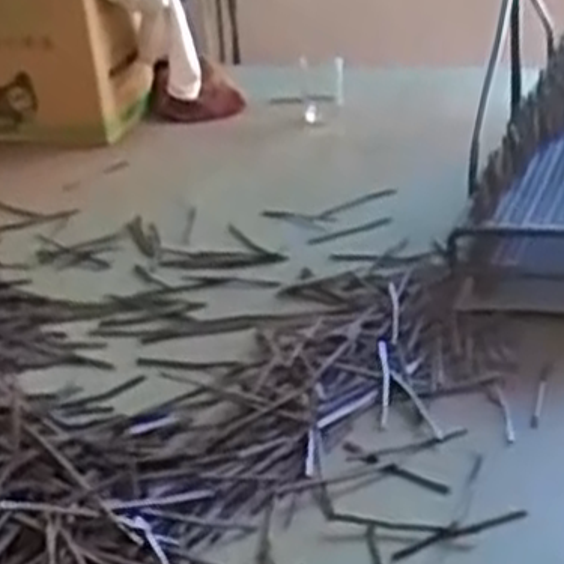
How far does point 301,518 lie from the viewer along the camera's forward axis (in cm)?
77.2

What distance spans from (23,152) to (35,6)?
0.635 ft

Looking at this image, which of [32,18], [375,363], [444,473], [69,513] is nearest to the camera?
[69,513]

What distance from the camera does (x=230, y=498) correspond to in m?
0.788

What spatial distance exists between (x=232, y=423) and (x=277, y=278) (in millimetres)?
283

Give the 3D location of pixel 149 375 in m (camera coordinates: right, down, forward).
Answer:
(-0.109, 0.077, 0.964)

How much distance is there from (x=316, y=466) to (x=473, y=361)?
19.0cm

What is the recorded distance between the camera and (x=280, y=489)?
79.8 cm

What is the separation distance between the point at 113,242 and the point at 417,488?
0.550m

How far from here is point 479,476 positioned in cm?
79.4

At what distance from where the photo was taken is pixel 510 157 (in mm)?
1083

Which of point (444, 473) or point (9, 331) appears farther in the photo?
point (9, 331)

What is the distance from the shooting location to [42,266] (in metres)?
1.181

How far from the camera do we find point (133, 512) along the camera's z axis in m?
0.743

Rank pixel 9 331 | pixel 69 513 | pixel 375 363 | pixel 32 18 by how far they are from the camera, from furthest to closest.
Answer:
1. pixel 32 18
2. pixel 9 331
3. pixel 375 363
4. pixel 69 513

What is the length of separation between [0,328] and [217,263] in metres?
0.218

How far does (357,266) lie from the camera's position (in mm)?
1107

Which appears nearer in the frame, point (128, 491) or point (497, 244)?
point (128, 491)

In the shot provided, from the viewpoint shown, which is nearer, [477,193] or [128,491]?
[128,491]

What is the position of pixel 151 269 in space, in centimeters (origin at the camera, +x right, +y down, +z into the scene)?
(-13.1, -1.2, 118.0)

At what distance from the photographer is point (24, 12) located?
4.773 ft

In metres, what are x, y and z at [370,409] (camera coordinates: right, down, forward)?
(0.067, 0.097, 0.882)

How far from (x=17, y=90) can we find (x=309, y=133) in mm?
382
